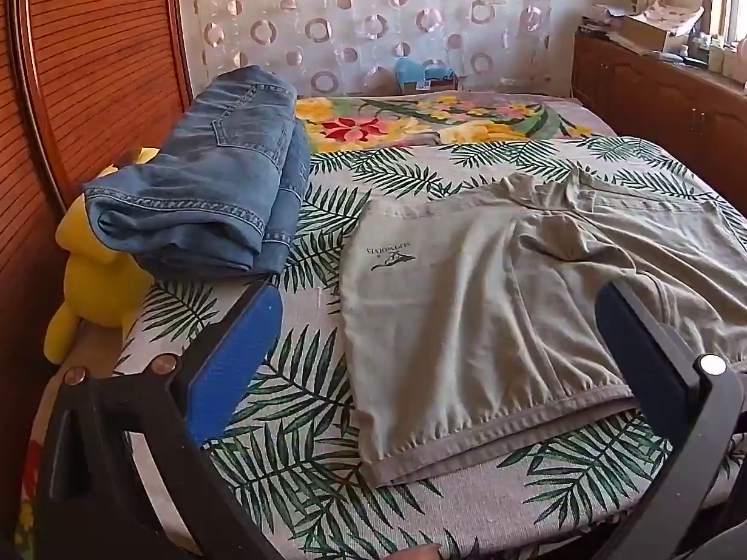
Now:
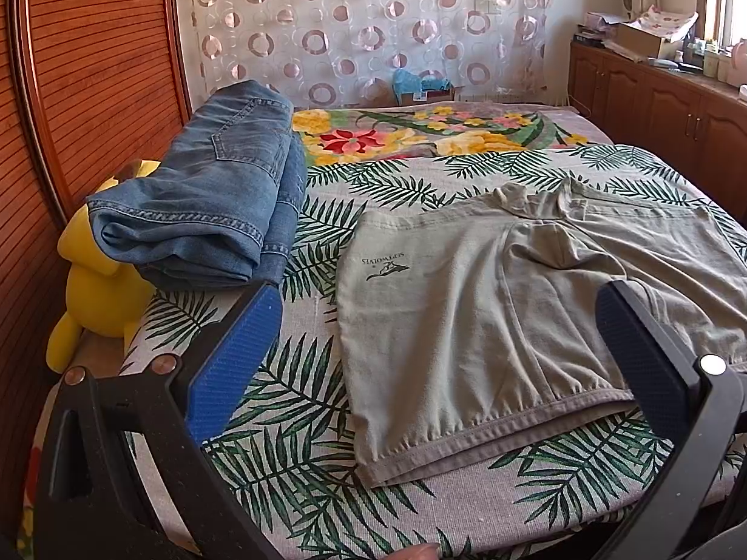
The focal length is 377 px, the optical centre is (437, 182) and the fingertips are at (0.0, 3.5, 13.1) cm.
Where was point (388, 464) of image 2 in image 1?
[394, 463]
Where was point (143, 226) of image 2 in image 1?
[141, 213]
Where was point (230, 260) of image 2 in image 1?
[230, 249]
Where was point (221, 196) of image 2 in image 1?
[222, 183]
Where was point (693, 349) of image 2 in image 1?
[703, 345]
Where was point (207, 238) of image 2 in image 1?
[206, 226]
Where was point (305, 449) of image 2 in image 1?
[307, 446]
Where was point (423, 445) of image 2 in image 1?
[430, 443]
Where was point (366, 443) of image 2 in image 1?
[371, 441]
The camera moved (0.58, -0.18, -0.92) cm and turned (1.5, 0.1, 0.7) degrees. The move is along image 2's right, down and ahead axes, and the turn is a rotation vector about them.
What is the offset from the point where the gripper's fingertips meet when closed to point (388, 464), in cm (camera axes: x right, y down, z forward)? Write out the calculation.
Same point in image 1: (394, 463)
Lens distortion: too large to triangulate
Depth ~ 16.3 cm
Right of the camera ~ -2.7 cm
Down from the camera ~ 15.6 cm
From the fingertips = (right, down, depth) - fingertips = (-2.7, 15.6, 16.3) - (0.0, 3.5, 13.1) = (-2.7, 12.1, 3.2) cm
Would the fingertips close on that exact spot? no
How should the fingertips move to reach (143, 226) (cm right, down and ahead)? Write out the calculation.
Same point in image 1: (141, 213)
Lens distortion: too large to triangulate
Depth ~ 23.6 cm
Right of the camera ~ -24.0 cm
Down from the camera ~ 3.6 cm
From the fingertips = (right, down, depth) - fingertips = (-24.0, 3.6, 23.6) - (0.0, 3.5, 13.1) = (-24.0, 0.1, 10.5) cm
Would the fingertips close on that exact spot? no
